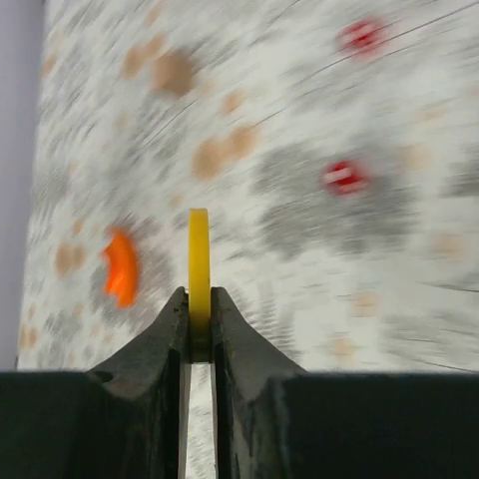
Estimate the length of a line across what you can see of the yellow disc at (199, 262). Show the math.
Physical size ≈ 4.7 cm
Opposite edges: (199, 209), (199, 361)
Size in pixels = 361 - 209 = 152 px
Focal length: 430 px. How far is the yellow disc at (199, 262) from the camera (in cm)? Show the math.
Depth = focal length · physical size / size in pixels = 430 · 4.7 / 152 = 13.3 cm
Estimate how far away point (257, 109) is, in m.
0.353
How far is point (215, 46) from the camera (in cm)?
39.4
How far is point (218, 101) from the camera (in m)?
0.386
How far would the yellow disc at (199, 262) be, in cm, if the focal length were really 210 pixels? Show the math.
Depth = focal length · physical size / size in pixels = 210 · 4.7 / 152 = 6.5 cm
